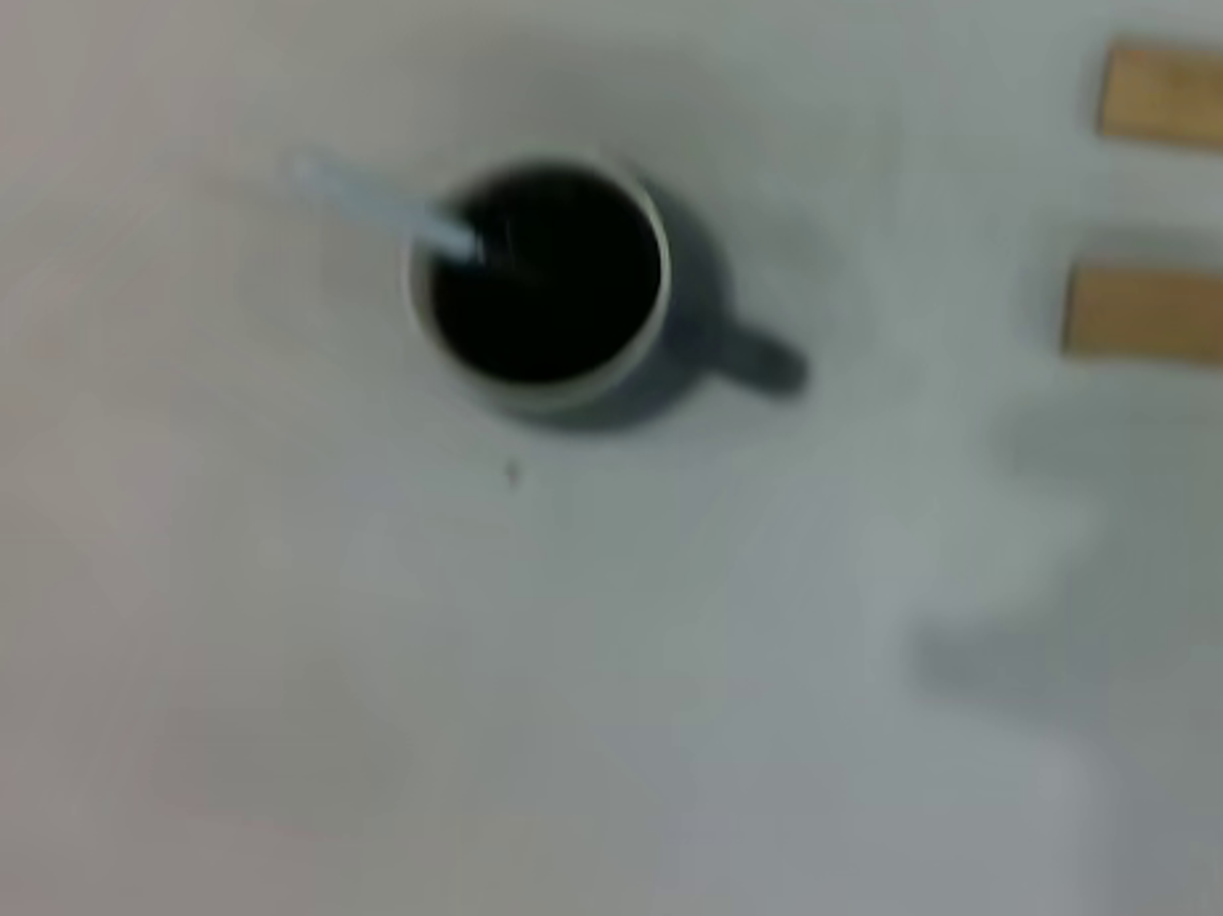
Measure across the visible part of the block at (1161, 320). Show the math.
Actual size ≈ 2.7 cm
Opposite edges: (1158, 358), (1165, 273)
Size in pixels = √((1165 − 1158)² + (358 − 273)²) = 85 px
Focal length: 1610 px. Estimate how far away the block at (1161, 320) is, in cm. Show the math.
Distance = focal length × actual size / size in pixels = 1610 × 2.7 / 85 = 51.1 cm
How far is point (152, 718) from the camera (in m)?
0.560
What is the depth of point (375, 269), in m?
0.566
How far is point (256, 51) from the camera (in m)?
0.574
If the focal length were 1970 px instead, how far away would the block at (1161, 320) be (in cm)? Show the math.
Distance = focal length × actual size / size in pixels = 1970 × 2.7 / 85 = 62.6 cm
